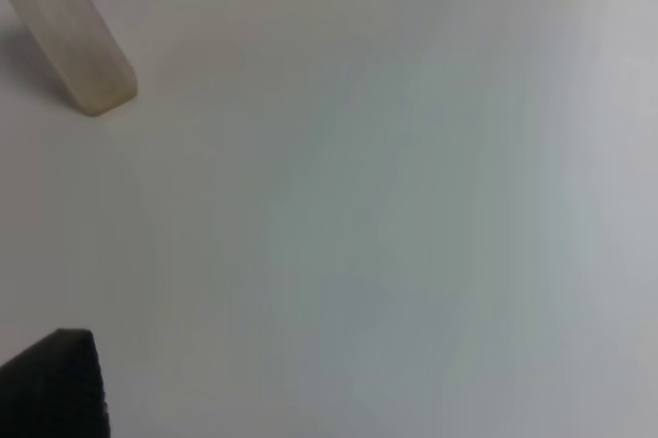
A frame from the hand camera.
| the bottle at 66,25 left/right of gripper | left |
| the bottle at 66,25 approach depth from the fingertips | 40.0 cm |
